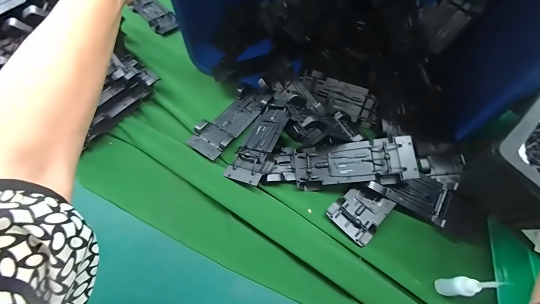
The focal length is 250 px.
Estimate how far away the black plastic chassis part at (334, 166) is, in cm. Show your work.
Edges: (266, 176), (417, 160)
Actual size ≈ 26.5 cm
Apparent size = √((417 − 266)² + (176 − 160)²) = 152 px
Distance from the camera = focal length × actual size / apparent size = 250 × 26.5 / 152 = 43.6 cm
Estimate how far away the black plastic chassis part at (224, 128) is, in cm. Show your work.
Edges: (198, 152), (259, 90)
Actual size ≈ 17.7 cm
Apparent size = √((259 − 198)² + (152 − 90)²) = 87 px
Distance from the camera = focal length × actual size / apparent size = 250 × 17.7 / 87 = 50.9 cm
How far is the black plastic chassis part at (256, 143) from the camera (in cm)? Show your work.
Edges: (285, 108), (240, 181)
Actual size ≈ 16.3 cm
Apparent size = √((285 − 240)² + (181 − 108)²) = 86 px
Distance from the camera = focal length × actual size / apparent size = 250 × 16.3 / 86 = 47.4 cm
